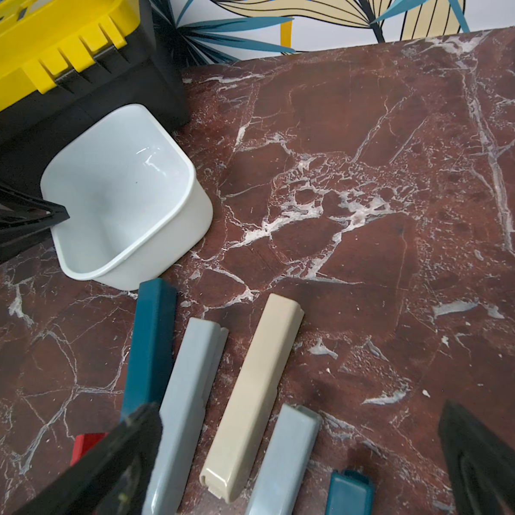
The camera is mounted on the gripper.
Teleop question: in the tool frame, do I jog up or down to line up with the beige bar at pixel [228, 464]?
Down.
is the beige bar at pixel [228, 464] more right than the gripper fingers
No.
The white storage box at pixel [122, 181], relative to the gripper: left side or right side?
Left.
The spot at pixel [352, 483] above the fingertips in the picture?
No.
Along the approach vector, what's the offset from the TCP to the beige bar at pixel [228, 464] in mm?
About 60 millimetres.
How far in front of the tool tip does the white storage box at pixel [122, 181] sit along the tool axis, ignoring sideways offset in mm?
About 350 millimetres.
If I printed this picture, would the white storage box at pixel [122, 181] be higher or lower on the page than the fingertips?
Higher.
